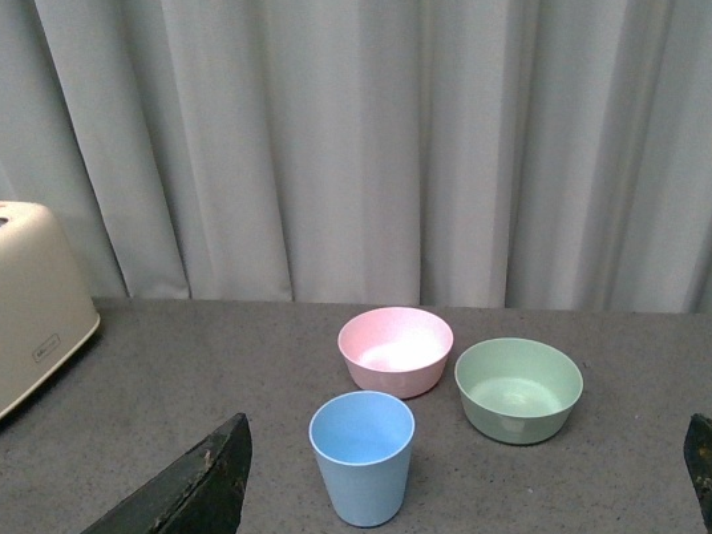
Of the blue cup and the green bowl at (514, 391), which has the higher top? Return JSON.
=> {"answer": "blue cup"}
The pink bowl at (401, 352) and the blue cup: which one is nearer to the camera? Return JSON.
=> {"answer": "blue cup"}
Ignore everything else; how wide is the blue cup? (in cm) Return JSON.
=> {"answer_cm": 6.6}
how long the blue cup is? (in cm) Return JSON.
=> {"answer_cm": 10.3}
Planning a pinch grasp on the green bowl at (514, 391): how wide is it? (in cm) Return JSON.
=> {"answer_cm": 11.5}
